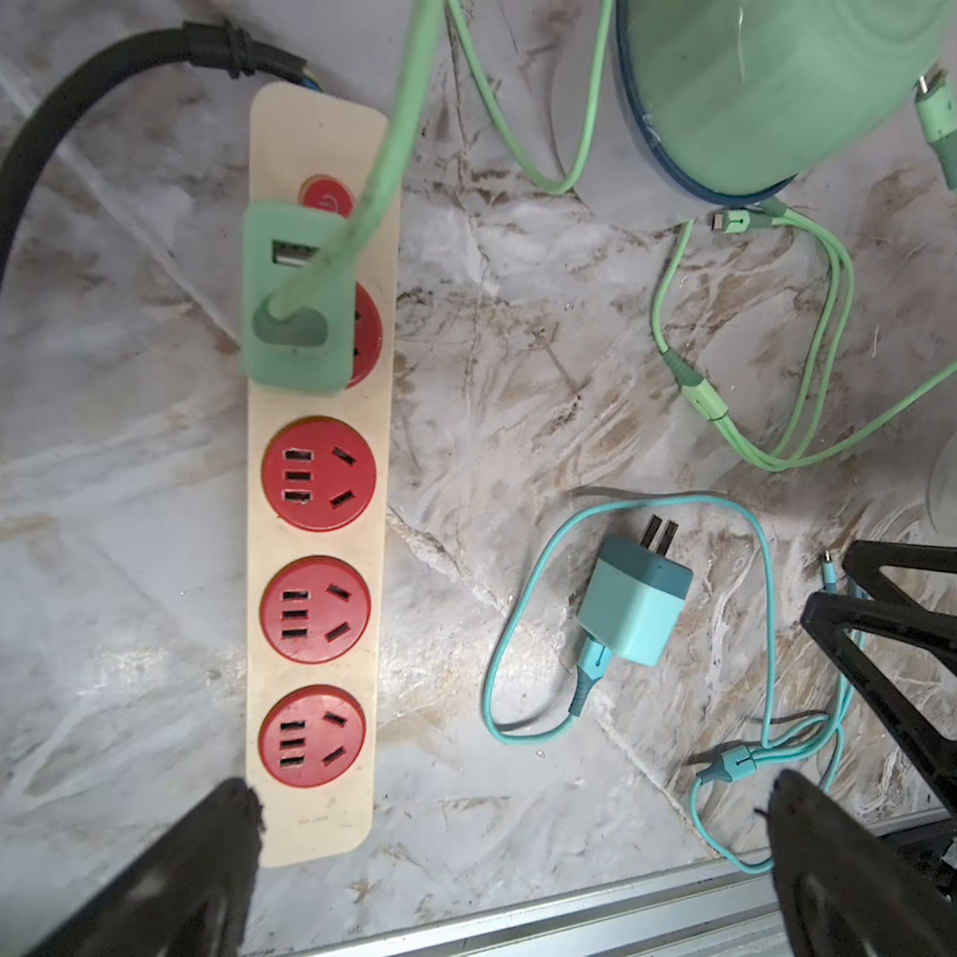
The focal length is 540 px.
From the camera's view, which side of the teal plug adapter near (636, 592) should you push, left or right, to slide it away from the power strip near (317, 463)?
left
When swapping the teal plug adapter near (636, 592) and the power strip near (317, 463), which object travels toward the left of the frame: the power strip near (317, 463) or the teal plug adapter near (636, 592)?
the teal plug adapter
Would an arrow drawn from the gripper pointing away from the small charging port near (290, 254) aim to the left or right?
right
With only the camera's flash lighting them and equally reflective surfaces, which should I tell someone will look dimmer, the small charging port near (290, 254) or the teal plug adapter near (636, 592)?
the teal plug adapter
A robot ignoring depth compares the image sizes of the small charging port near (290, 254) and the teal plug adapter near (636, 592). Would it underestimate or overestimate the true size of the teal plug adapter near (636, 592) relative to the small charging port near (290, 254)?
underestimate
